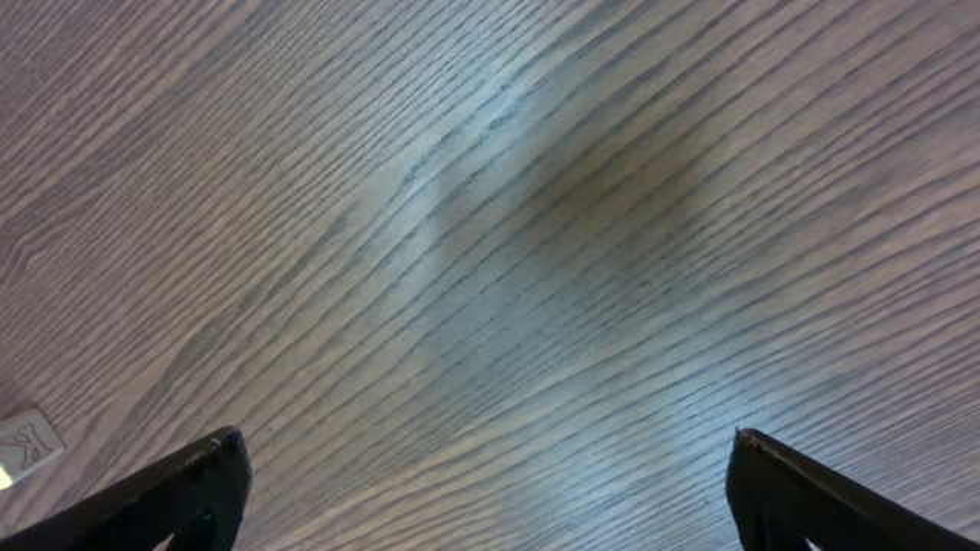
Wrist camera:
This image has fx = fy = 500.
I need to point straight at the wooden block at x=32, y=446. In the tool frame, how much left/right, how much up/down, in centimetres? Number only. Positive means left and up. (+25.0, -12.8)
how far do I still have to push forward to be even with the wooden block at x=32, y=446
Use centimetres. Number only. 13.3
